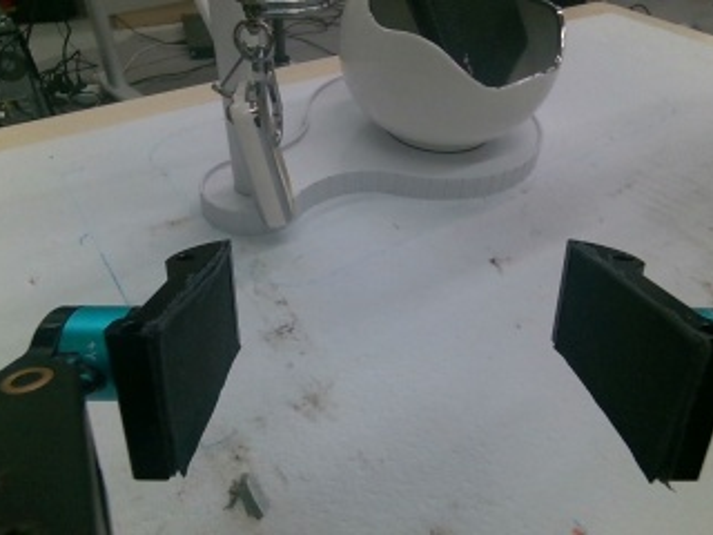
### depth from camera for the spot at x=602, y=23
It's roughly 23.0 inches from the lens.

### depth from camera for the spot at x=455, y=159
It's roughly 12.1 inches from the lens.

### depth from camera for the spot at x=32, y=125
It's roughly 14.2 inches from the lens.

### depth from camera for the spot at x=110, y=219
It's roughly 10.5 inches from the lens.

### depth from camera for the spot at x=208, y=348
It's roughly 3.5 inches from the lens.

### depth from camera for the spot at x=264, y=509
It's roughly 6.4 inches from the lens.

